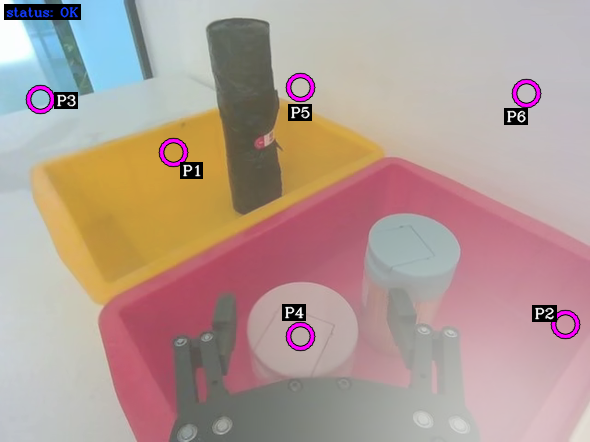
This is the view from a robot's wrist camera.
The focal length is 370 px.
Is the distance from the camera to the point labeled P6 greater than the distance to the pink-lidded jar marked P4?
yes
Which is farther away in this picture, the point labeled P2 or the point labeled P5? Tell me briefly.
It would be the point labeled P5.
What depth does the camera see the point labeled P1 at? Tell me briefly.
About 36.3 centimeters.
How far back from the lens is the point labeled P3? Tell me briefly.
Estimated at 220.8 centimeters.
